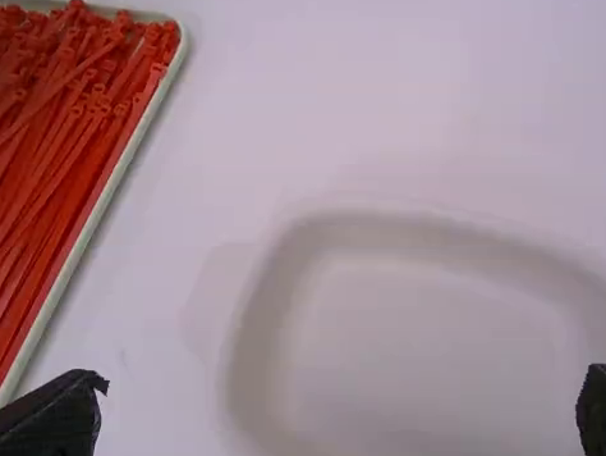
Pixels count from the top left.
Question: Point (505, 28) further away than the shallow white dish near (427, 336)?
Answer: yes

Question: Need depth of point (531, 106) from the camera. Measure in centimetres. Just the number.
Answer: 30.9

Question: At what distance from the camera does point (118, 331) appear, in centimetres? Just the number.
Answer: 30.2

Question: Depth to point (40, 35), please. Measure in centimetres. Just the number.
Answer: 40.1

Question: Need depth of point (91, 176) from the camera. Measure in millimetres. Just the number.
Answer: 334

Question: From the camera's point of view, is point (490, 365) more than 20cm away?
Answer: yes

